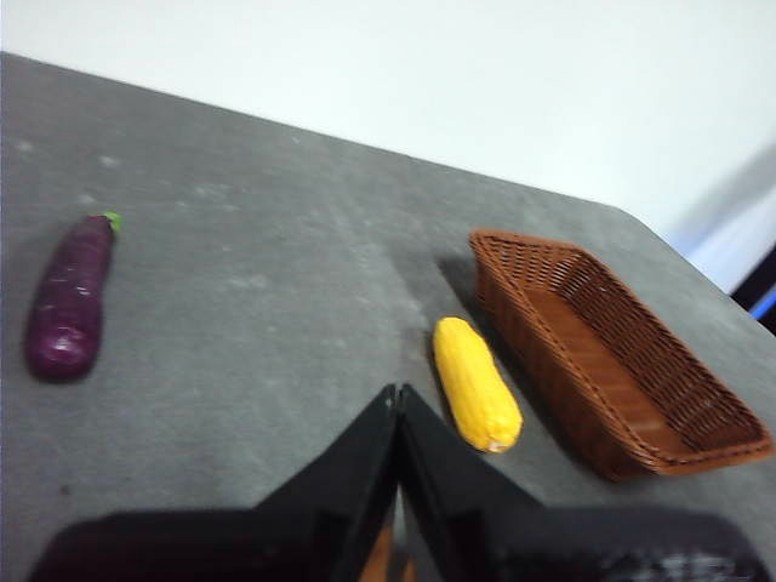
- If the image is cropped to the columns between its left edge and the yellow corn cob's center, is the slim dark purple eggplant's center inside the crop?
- Yes.
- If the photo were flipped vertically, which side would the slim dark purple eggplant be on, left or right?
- Left.
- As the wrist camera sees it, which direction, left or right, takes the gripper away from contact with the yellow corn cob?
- Left.
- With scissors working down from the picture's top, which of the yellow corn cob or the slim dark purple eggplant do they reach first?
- The slim dark purple eggplant.
